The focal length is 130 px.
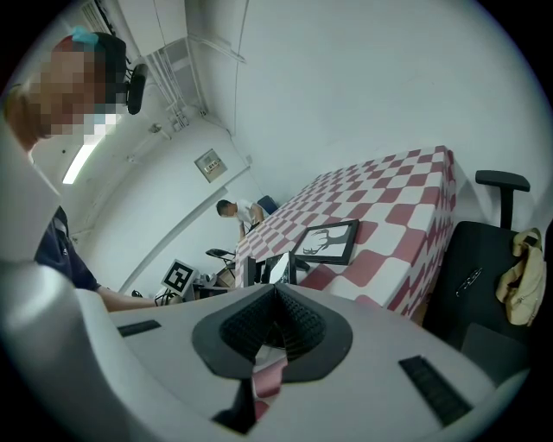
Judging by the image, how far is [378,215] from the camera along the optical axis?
1.029 ft

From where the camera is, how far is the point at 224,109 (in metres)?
1.66

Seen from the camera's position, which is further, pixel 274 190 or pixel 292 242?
pixel 274 190

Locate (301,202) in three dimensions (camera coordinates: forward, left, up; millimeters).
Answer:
(863, -165, 120)

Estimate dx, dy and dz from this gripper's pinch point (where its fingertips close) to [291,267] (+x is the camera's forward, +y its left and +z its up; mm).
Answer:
(151, -38, -43)

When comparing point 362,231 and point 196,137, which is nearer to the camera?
point 362,231

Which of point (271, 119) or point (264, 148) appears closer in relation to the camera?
point (271, 119)

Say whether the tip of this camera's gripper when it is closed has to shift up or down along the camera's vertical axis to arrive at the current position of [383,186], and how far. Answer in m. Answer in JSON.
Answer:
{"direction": "up", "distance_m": 0.179}

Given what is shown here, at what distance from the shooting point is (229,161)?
2442mm

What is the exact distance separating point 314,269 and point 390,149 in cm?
73.1

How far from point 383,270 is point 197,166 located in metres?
2.96

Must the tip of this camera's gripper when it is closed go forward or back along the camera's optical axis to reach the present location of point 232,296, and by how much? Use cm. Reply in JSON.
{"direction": "back", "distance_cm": 2.9}

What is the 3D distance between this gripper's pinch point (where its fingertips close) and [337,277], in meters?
0.22

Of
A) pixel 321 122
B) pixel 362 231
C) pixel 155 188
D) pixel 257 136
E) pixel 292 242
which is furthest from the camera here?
pixel 155 188

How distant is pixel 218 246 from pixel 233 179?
146.8 cm

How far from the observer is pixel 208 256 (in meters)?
2.62

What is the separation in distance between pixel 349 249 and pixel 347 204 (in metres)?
0.25

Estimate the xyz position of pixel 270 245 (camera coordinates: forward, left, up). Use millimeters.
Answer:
(610, 27, -120)

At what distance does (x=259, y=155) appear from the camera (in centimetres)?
196.5

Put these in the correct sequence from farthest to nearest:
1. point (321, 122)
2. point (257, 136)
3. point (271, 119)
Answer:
point (257, 136) → point (271, 119) → point (321, 122)

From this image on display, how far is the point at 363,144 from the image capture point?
62.6 centimetres

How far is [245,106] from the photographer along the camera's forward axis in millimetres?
1226

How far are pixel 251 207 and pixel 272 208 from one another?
431 millimetres

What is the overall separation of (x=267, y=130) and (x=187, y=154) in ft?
6.22

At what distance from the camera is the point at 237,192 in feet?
8.58

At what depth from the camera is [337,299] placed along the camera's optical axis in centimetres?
7.1

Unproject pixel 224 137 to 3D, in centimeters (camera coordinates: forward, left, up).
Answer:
(232.3, 107.4, 170.1)
